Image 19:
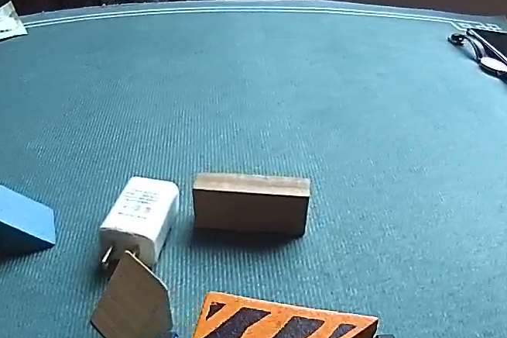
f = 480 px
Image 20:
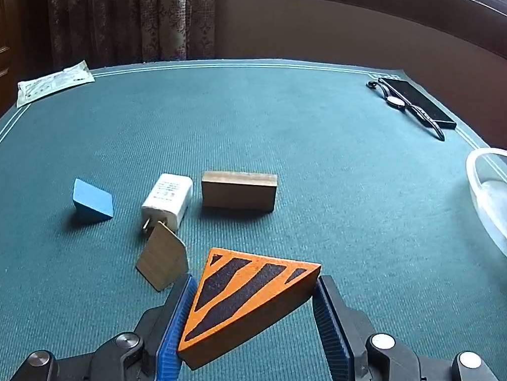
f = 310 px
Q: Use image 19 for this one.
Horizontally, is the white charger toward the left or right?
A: left
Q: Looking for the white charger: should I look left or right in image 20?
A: left
